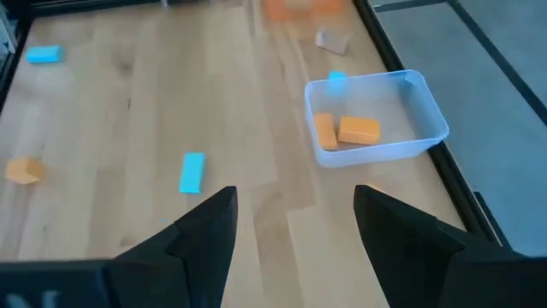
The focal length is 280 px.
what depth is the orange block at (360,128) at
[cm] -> It's roughly 43.6 centimeters from the lens.
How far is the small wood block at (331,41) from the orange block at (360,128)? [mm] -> approx 223 millimeters
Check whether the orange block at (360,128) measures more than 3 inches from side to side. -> no
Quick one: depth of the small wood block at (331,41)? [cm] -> Roughly 55.7 centimeters.
